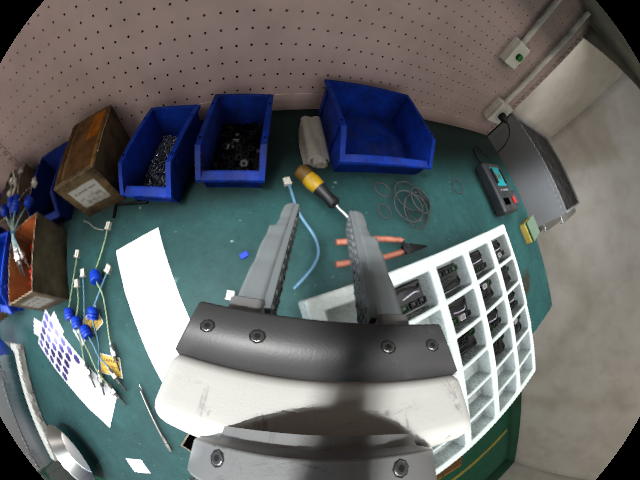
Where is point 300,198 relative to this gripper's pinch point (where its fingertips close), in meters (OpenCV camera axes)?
(-0.033, -0.046, 0.167)

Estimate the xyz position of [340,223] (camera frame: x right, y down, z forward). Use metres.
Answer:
(0.031, -0.025, 0.336)

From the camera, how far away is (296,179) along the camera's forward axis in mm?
344

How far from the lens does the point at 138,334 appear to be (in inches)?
8.47

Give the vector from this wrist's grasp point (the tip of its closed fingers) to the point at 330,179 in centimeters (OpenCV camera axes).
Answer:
(1.5, -8.3, 19.1)

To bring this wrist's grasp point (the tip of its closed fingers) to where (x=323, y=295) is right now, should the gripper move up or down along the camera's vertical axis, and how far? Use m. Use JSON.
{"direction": "down", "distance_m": 0.078}

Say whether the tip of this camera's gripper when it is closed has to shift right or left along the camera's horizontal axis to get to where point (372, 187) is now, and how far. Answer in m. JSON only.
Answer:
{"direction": "right", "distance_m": 0.090}

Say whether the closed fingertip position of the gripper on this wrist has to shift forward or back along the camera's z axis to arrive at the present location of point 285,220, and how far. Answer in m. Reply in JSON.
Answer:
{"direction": "back", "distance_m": 0.032}

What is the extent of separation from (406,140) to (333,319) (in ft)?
1.259

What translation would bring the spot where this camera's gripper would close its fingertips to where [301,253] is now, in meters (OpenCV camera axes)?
(-0.028, 0.036, 0.140)

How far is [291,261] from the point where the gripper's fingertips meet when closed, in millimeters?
147

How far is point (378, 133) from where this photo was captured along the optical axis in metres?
0.423

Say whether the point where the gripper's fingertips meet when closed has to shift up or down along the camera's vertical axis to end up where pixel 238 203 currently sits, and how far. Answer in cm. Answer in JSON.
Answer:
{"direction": "up", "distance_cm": 3.7}

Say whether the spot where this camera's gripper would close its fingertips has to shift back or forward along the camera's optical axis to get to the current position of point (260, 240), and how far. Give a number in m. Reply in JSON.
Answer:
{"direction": "forward", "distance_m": 0.133}

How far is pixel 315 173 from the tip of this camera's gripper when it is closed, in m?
0.185

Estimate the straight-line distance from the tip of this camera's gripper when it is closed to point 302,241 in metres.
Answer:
0.150

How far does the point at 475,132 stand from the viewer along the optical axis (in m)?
0.576

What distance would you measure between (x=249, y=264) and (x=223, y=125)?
0.844ft

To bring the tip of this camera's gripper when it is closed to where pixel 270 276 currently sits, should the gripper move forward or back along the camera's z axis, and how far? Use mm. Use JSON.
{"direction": "back", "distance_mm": 77}

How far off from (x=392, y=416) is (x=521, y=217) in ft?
2.580
